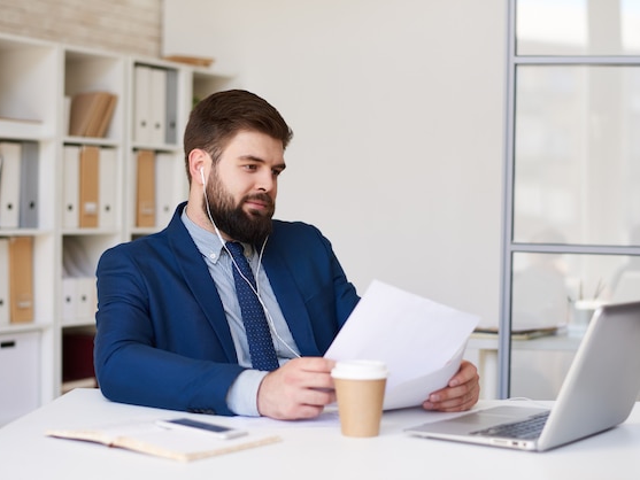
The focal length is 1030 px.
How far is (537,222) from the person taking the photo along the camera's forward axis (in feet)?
11.5

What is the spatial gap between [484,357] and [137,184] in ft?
6.51

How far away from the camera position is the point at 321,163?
4.91m

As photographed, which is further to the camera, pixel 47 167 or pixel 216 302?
pixel 47 167

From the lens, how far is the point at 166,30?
5.40 meters

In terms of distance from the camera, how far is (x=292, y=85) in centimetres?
501

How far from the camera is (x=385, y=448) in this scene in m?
1.41

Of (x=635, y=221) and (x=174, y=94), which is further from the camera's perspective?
(x=174, y=94)

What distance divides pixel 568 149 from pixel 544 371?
0.78 meters

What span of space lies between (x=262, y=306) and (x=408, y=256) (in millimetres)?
2577

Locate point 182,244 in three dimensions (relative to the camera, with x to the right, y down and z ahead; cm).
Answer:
(-28, 1, 210)

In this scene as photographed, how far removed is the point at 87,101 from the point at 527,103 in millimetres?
2054

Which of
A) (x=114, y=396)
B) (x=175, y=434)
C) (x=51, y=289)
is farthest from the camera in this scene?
(x=51, y=289)

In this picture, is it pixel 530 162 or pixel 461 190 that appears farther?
pixel 461 190

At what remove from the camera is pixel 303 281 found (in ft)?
7.45

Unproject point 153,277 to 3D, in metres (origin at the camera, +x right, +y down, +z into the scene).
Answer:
(-0.32, 0.07, 1.99)

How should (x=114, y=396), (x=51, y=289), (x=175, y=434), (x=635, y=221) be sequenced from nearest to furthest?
(x=175, y=434) < (x=114, y=396) < (x=635, y=221) < (x=51, y=289)

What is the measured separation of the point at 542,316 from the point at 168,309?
1895 millimetres

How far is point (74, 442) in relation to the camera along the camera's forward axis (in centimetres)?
143

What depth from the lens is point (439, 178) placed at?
4599mm

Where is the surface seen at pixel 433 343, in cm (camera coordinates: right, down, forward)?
(18, 17, 164)

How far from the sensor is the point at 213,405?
5.36ft

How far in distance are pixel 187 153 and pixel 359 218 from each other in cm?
255
